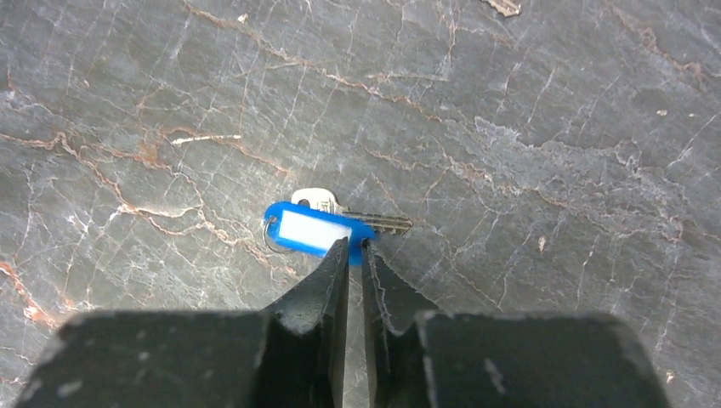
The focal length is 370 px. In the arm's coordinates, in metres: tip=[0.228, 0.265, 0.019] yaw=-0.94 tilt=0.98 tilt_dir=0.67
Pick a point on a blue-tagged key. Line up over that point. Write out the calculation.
Blue-tagged key: pixel (303, 229)
Where the gripper would land: (355, 246)
Offset right in the picture ≈ -0.021 m
Offset up in the picture ≈ 0.007 m
Picture right, in the arm's axes = (cos(yaw), sin(yaw)) = (cos(-0.94), sin(-0.94)) = (0.590, -0.808)
Picture up, in the arm's axes = (-sin(yaw), cos(yaw)) = (0.808, 0.590)
Move = offset right × picture right + offset up × picture up = -0.021 × (0.590, -0.808) + 0.007 × (0.808, 0.590) = (-0.007, 0.021) m
Target = tip + move = (0.228, 0.265) + (-0.007, 0.021) = (0.221, 0.286) m
Distance to move = √((-0.007)² + 0.021²) = 0.022 m
Lined up to begin with (within 0.02 m)? 0.022 ≥ 0.02, so no
